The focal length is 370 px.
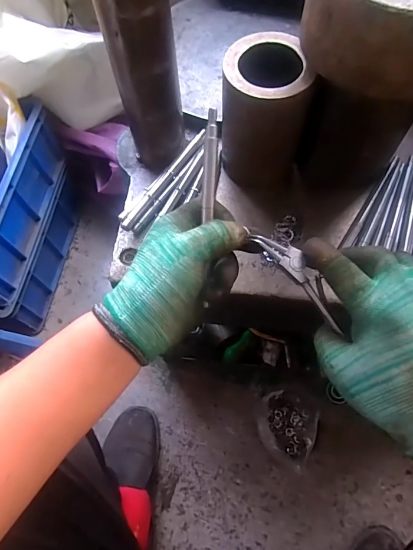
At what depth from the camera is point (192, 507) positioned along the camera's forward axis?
2.317 feet

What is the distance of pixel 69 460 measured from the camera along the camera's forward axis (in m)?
0.370

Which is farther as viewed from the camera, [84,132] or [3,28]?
[84,132]

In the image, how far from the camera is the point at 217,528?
69.4 cm

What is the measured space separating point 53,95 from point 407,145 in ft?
2.133

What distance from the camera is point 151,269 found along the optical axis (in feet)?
0.897

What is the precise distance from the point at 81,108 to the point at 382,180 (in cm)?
62.6

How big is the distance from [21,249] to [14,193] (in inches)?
4.44

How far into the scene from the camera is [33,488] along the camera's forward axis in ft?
0.903

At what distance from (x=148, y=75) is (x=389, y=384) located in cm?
33.9

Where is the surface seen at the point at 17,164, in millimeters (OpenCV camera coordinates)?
(-347, -204, 687)

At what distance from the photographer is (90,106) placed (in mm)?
784

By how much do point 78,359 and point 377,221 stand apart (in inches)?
13.52

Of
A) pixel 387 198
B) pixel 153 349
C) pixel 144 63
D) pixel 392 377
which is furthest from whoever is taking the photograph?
pixel 387 198

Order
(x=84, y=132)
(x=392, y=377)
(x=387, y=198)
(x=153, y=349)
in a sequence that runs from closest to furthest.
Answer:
1. (x=392, y=377)
2. (x=153, y=349)
3. (x=387, y=198)
4. (x=84, y=132)

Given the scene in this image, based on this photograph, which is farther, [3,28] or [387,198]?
[3,28]

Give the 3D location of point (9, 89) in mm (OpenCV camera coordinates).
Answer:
(-369, -347, 697)

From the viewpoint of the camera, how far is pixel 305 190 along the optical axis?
1.507 ft

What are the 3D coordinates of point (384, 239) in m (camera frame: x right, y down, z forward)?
(0.194, -0.039, 0.407)

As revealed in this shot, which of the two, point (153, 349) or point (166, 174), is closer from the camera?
point (153, 349)

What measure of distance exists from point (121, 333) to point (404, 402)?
0.666 ft

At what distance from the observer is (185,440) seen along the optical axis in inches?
29.62

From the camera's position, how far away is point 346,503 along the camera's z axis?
2.299ft
